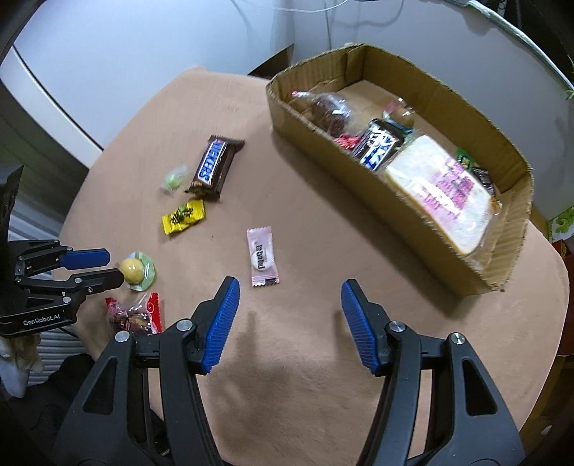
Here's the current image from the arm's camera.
[INFO] the spot at pixel <326, 286> z-depth: 0.171 metres
[INFO] farther-by the spot at pixel <258, 154> vs the spot at pixel <181, 306>: 0.047 metres
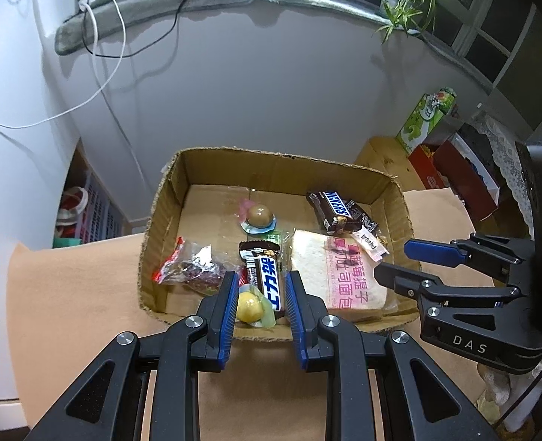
[INFO] the spot at pixel <155, 211> z-depth: 0.182 metres
[INFO] farther-by the spot at pixel <422, 289> vs the spot at pixel <201, 326>: 0.036 metres
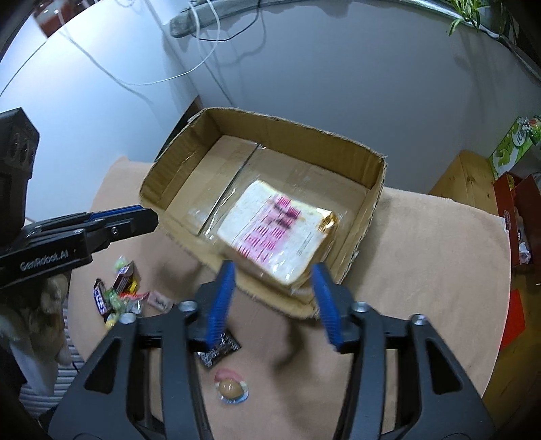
[INFO] the spot at pixel <226, 245> z-depth: 0.211 metres
[INFO] farther-by the spot at pixel <146, 282> vs the spot at pixel <294, 272>: 0.073 metres
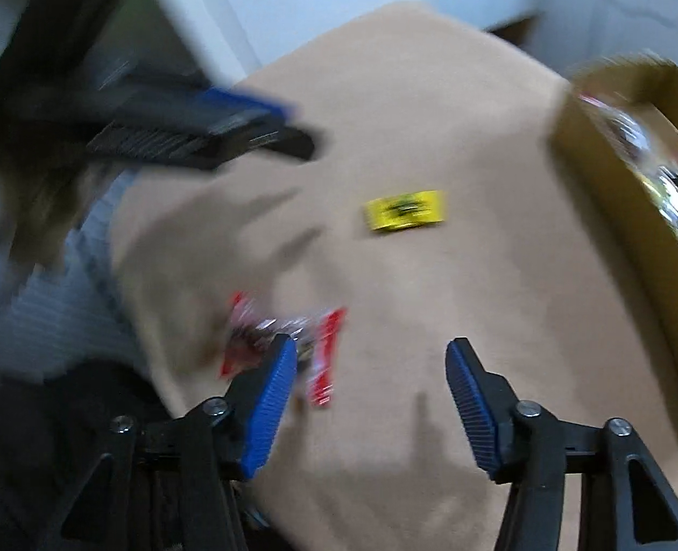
[INFO] the spot at pixel <159, 196> z-depth: 0.269 metres
